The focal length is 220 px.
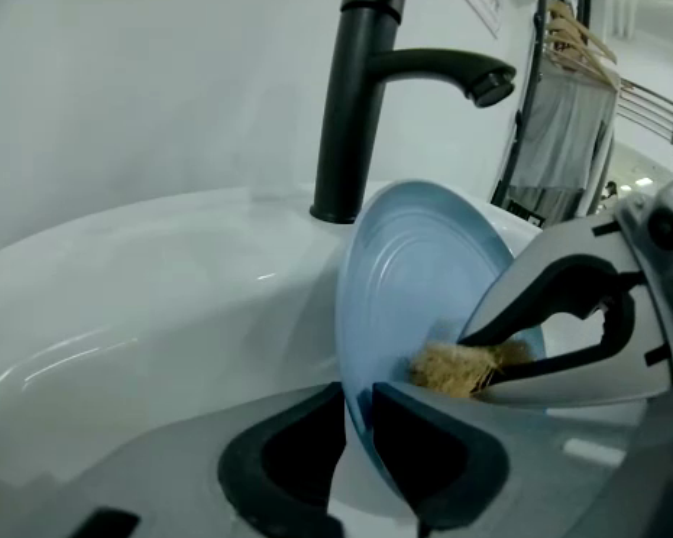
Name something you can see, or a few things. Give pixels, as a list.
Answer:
- faucet spout (481, 78)
- basin wall (84, 304)

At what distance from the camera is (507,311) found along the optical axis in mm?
88

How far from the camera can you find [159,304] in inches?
3.27

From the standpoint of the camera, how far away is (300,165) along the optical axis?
23.2 cm

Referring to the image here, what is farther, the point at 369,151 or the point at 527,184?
the point at 527,184

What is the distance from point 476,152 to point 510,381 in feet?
1.636

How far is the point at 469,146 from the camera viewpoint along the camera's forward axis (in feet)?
1.229

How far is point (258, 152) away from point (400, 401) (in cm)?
23.7

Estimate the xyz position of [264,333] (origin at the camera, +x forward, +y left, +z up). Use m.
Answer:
(0.096, 0.033, -0.029)

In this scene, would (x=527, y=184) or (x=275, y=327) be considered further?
(x=527, y=184)

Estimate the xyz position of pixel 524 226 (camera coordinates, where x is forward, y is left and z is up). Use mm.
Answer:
(290, -314, 76)

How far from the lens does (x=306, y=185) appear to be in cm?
22.7

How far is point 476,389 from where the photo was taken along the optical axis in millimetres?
81

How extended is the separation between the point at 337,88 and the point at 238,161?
0.125 metres

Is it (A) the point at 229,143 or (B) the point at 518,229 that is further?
(B) the point at 518,229

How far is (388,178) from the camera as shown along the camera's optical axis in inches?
12.67

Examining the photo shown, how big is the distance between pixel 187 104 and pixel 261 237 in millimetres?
148

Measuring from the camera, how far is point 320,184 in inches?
6.29
